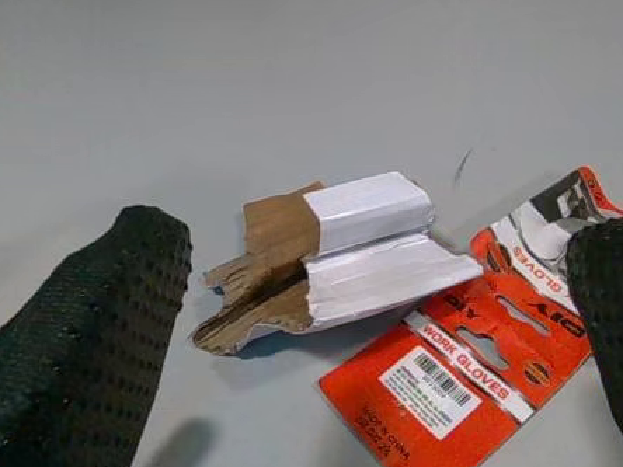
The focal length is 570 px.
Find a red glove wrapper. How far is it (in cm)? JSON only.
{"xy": [474, 373], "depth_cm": 19.6}
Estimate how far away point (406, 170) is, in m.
0.29
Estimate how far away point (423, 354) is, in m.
0.20
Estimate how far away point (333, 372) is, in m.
0.20
